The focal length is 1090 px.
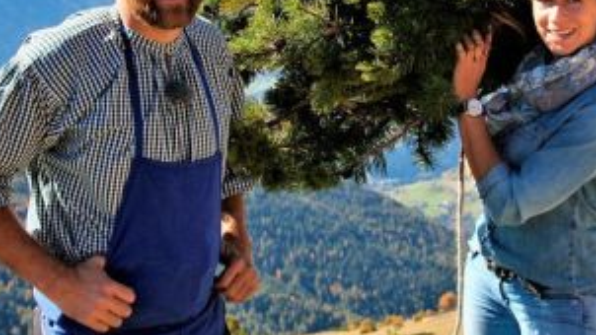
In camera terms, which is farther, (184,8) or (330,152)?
(330,152)

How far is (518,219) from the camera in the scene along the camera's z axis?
3629 millimetres

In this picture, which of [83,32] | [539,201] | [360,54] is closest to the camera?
[83,32]

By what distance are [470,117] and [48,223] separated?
5.08ft

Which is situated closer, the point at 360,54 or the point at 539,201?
the point at 539,201

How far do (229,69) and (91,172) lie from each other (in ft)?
2.41

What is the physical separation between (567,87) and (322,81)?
118cm

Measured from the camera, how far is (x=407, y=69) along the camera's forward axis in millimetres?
4313

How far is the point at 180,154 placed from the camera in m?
3.18

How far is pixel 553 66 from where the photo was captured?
12.3 ft

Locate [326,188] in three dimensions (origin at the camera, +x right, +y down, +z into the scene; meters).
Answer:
(0.14, 0.10, 5.27)

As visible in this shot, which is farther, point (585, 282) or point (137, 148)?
point (585, 282)

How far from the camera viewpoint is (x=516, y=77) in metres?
3.96

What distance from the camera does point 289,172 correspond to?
5002 millimetres

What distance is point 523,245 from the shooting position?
3836mm

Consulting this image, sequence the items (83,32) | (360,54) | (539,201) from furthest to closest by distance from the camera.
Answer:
(360,54) → (539,201) → (83,32)

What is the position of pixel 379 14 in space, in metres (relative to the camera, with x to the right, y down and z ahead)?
(0.32, -0.60, 4.25)

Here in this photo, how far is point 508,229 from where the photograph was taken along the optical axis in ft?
12.8

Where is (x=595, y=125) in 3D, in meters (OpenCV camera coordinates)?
(1.00, -0.14, 3.58)

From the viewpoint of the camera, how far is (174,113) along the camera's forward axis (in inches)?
125

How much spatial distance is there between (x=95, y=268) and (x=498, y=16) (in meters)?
2.16

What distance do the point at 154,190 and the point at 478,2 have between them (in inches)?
73.8

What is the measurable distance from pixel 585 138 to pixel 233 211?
126 centimetres
